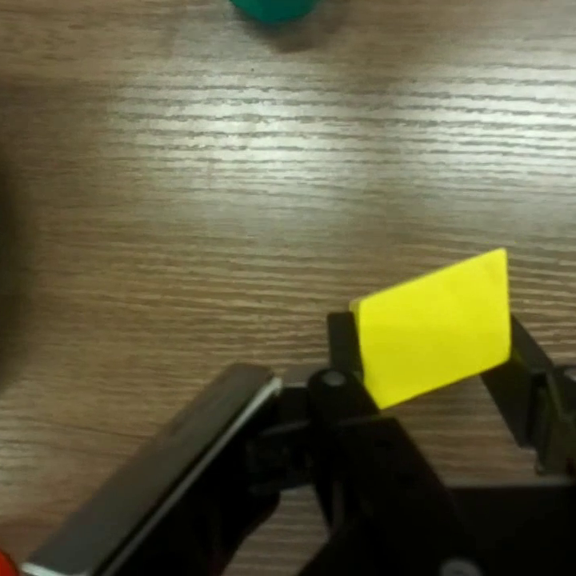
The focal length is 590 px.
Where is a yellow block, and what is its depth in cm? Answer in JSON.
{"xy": [434, 322], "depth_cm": 13.9}
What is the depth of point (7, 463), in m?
0.208
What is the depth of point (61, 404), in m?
0.207
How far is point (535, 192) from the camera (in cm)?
19.7
